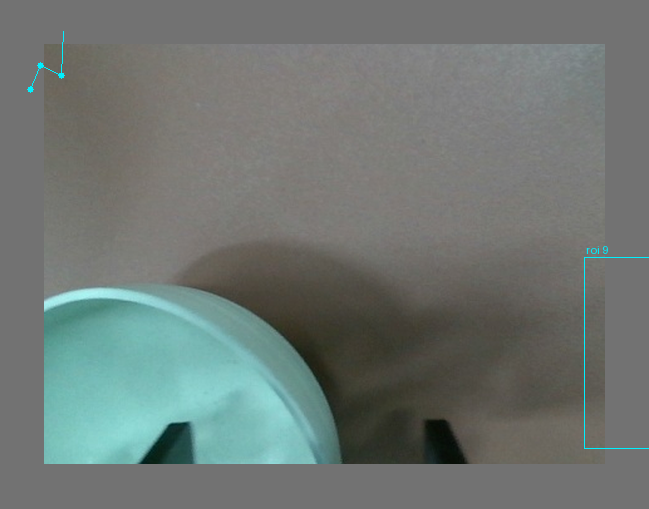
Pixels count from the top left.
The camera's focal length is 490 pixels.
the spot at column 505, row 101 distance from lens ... 15.6 centimetres
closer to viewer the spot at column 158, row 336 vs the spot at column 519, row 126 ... the spot at column 519, row 126
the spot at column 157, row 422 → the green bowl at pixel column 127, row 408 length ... 1.4 centimetres
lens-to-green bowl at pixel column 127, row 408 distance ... 19.0 centimetres
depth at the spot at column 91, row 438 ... 18.2 centimetres
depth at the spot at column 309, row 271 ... 18.8 centimetres
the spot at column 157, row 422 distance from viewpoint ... 19.8 centimetres
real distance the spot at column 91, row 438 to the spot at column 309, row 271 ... 10.2 centimetres
